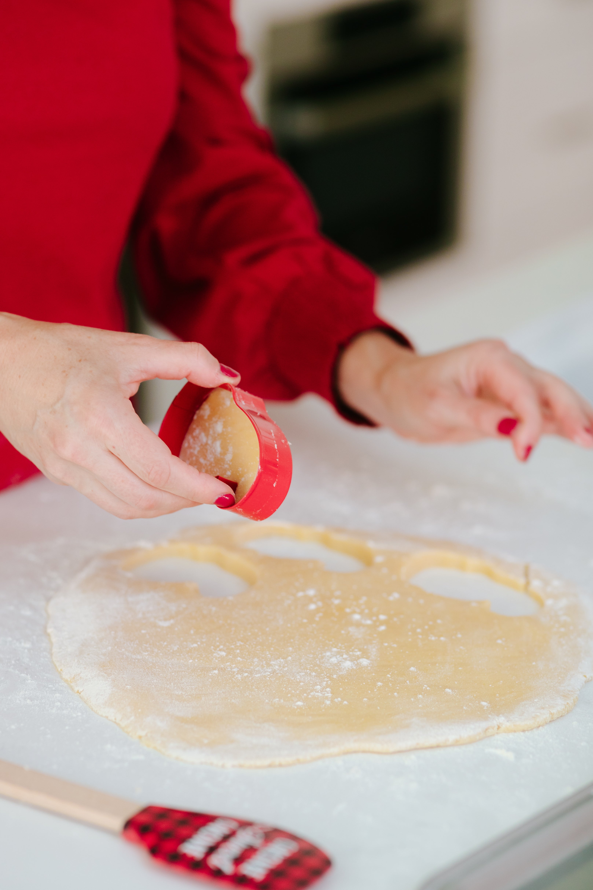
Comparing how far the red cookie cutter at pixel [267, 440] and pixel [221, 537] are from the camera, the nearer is the red cookie cutter at pixel [267, 440].
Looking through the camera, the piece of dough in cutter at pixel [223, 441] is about 808 mm away.
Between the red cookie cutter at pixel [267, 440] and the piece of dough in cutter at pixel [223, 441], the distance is 32 mm.
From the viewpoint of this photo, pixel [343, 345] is 1031 mm away.
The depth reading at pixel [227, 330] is 1061 mm.
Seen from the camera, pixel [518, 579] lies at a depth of 895 mm.
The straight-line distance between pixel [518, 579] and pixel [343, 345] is 220 mm.
